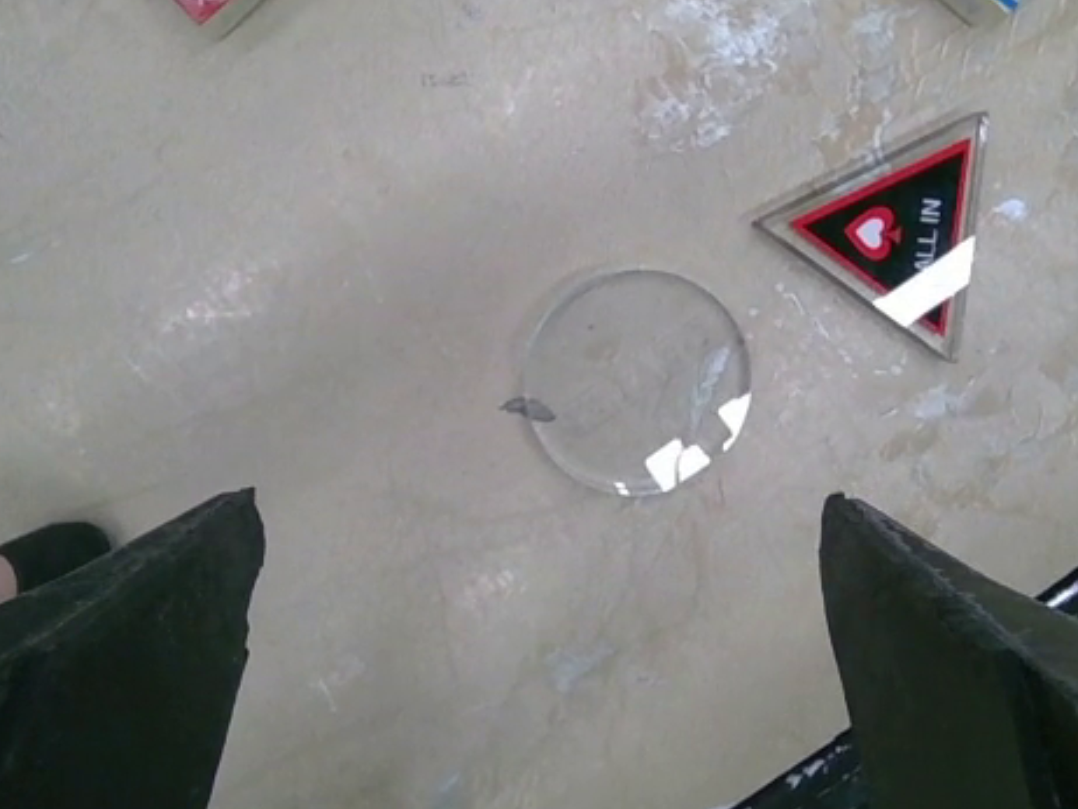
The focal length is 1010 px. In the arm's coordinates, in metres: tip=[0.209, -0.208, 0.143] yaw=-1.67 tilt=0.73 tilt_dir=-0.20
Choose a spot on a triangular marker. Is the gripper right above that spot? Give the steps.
Triangular marker: at (878, 222)
Going straight down, the gripper lands at: (515, 383)
Offset right in the picture: about 0.100 m
Offset up in the picture: about 0.045 m
Picture right, in the arm's axes = (cos(yaw), sin(yaw)) = (cos(-1.67), sin(-1.67)) = (-0.099, -0.995)
Picture up, in the arm's axes = (-sin(yaw), cos(yaw)) = (0.995, -0.099)
Move = offset right * picture right + offset up * picture up = 0.100 * (-0.099, -0.995) + 0.045 * (0.995, -0.099) = (0.035, -0.104) m
Target = tip + move = (0.209, -0.208) + (0.035, -0.104) = (0.244, -0.312) m
Length of the move = sqrt(0.035^2 + (-0.104)^2) = 0.110 m
Lined up (within 0.02 m)? 0.110 >= 0.02, so no
